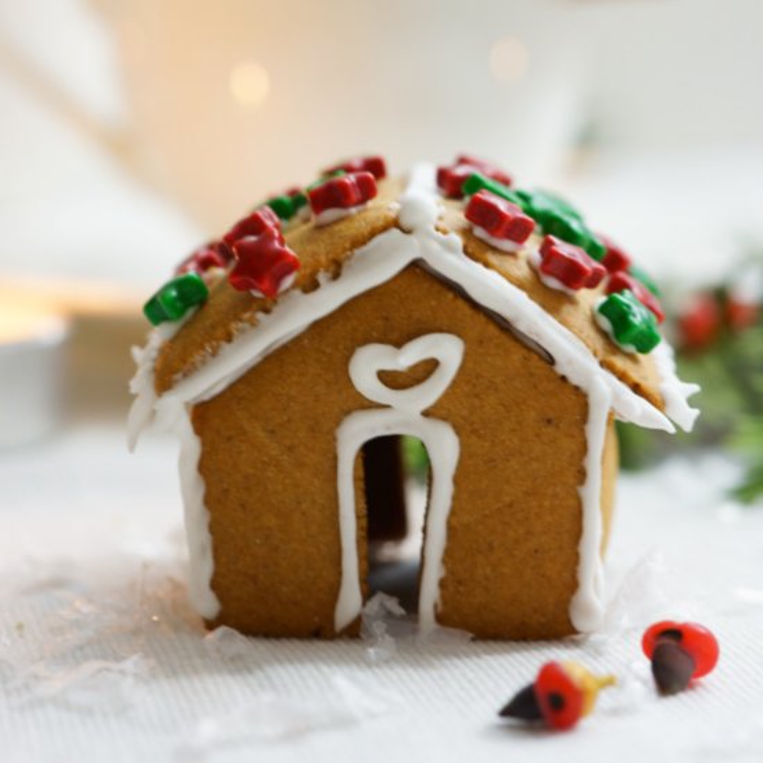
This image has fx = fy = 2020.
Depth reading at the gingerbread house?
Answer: around 0.278 metres
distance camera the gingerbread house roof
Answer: around 0.277 metres
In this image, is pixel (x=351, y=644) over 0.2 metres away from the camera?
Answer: yes
